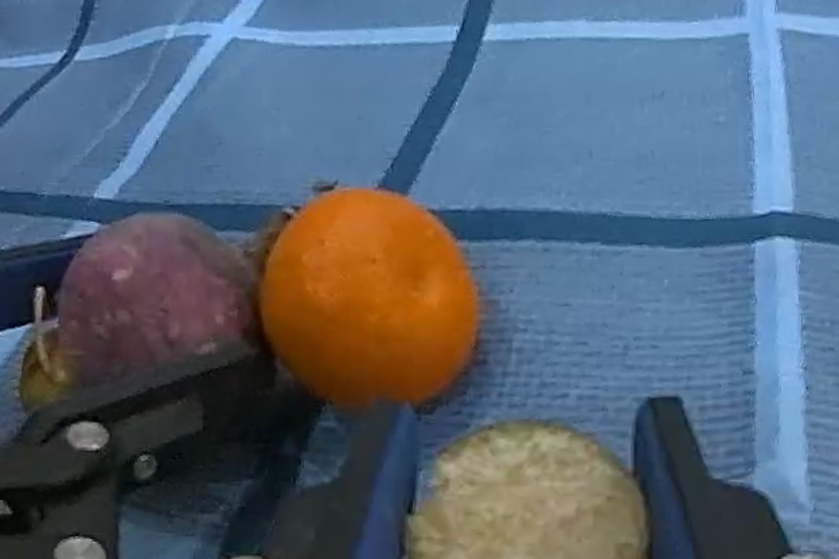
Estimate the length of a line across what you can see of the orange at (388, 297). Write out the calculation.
True size ≈ 4.4 cm
Endpoints: (260, 297), (477, 297)
Apparent size = 477 - 260 = 217 px
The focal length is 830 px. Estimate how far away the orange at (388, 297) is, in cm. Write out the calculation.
Distance from the camera = focal length * true size / apparent size = 830 * 4.4 / 217 = 16.8 cm
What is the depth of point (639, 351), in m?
0.176
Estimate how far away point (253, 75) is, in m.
0.293
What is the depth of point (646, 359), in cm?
17.5
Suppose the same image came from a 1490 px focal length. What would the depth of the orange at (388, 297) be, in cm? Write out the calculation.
Distance from the camera = focal length * true size / apparent size = 1490 * 4.4 / 217 = 30.2 cm
